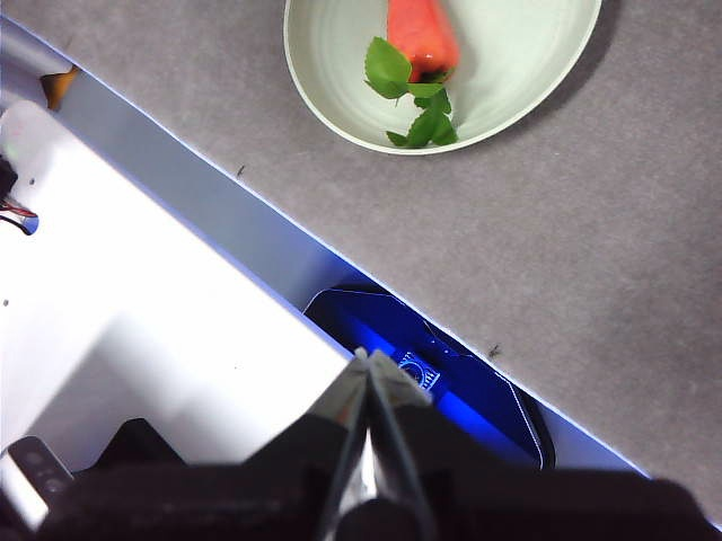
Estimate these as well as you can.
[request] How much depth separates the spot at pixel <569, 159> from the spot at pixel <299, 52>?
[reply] ~5.3 cm
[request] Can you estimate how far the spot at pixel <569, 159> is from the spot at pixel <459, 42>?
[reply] ~10.7 cm
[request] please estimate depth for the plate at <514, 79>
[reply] ~31.4 cm
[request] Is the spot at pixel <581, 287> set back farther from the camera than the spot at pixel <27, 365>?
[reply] no
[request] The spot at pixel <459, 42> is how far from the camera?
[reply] ~33.5 cm
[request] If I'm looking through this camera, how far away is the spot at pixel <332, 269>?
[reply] ~118.6 cm
